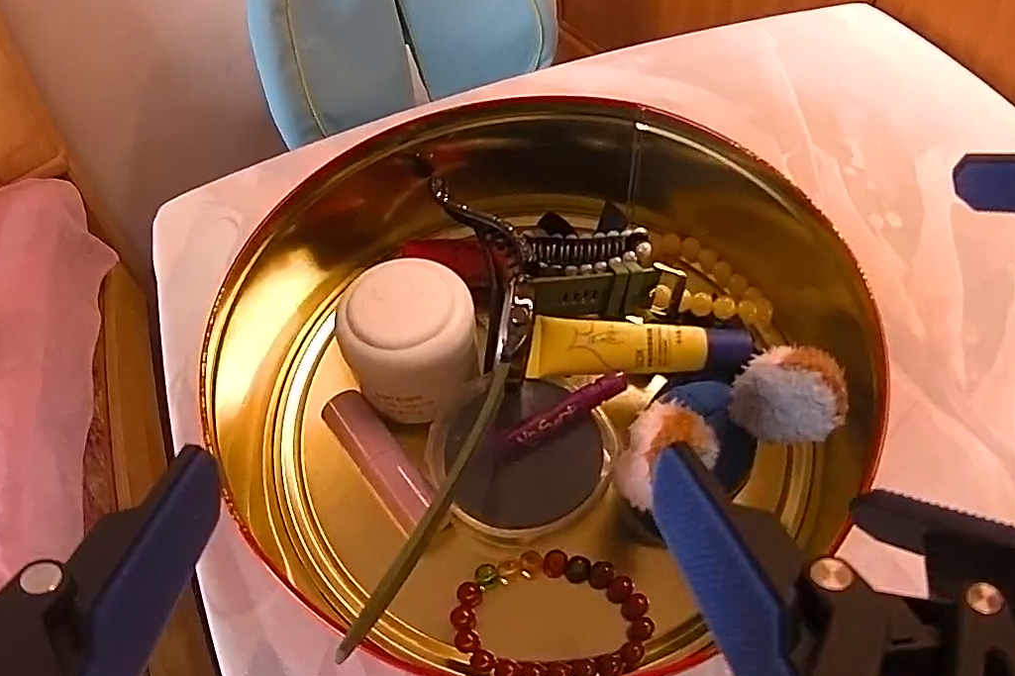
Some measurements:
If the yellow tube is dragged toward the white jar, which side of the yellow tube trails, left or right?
right
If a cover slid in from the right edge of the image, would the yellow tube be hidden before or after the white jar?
before
